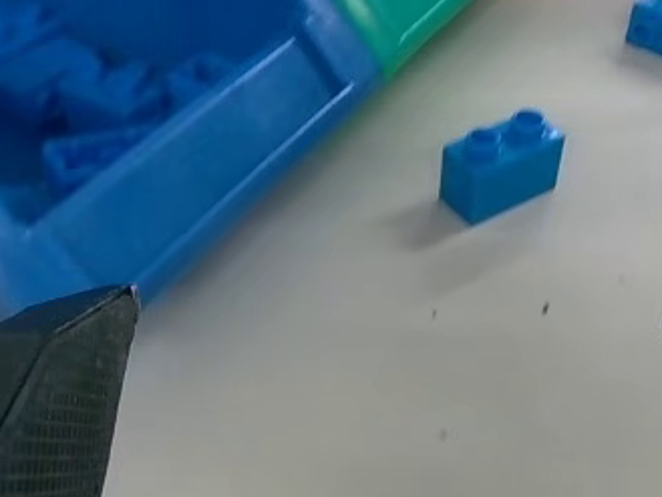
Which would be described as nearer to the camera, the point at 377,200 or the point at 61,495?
the point at 61,495

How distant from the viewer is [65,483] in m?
0.076

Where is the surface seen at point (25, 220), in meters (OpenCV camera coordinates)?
(-0.073, -0.007, 0.191)

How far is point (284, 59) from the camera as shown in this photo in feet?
0.645

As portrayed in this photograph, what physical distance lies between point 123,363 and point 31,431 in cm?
2.8

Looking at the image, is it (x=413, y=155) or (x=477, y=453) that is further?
(x=413, y=155)

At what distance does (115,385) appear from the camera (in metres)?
0.094

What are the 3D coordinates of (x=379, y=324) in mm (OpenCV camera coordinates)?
(12, 18, 191)

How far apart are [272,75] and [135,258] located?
0.059m

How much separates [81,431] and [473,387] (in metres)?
0.111

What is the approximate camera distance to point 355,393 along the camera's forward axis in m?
0.175

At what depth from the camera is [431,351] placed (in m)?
0.184

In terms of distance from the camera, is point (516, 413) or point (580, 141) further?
point (580, 141)

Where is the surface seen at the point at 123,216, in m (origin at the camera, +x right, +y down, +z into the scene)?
(-0.043, -0.007, 0.164)

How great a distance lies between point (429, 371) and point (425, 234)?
0.155 ft

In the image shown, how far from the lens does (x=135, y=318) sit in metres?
0.102

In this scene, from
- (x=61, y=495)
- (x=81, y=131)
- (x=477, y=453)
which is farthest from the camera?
(x=81, y=131)

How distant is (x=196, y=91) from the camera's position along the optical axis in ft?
0.728

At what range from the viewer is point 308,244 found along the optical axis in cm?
21.3

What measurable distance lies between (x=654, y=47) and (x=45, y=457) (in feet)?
0.866

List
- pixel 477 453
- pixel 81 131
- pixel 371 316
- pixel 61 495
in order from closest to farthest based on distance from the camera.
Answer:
pixel 61 495, pixel 477 453, pixel 371 316, pixel 81 131

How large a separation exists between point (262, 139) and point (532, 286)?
7.6 centimetres

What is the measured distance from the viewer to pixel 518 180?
21.4 centimetres
